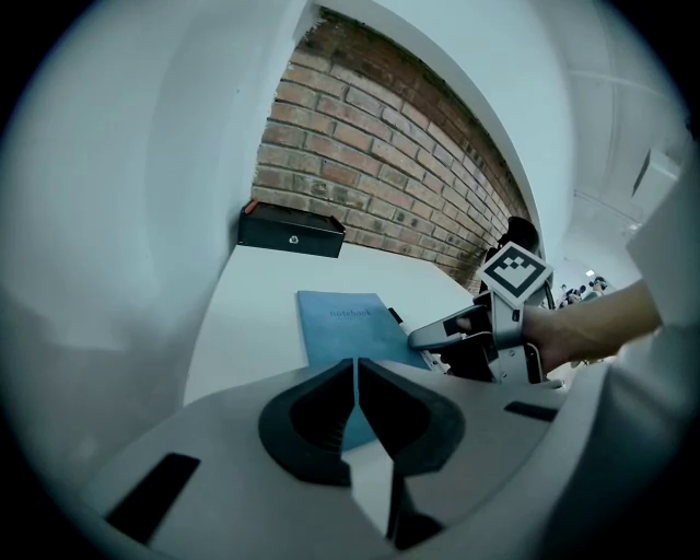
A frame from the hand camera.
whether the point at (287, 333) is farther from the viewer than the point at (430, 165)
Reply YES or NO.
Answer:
NO
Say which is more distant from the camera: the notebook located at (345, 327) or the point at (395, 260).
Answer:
The point at (395, 260)
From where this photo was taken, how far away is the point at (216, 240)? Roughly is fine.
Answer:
23 centimeters
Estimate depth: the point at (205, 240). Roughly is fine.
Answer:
19 centimeters
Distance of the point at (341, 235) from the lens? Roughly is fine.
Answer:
40 centimeters
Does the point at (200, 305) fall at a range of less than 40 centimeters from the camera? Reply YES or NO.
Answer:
YES
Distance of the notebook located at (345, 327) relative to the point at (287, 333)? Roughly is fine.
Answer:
8 centimeters
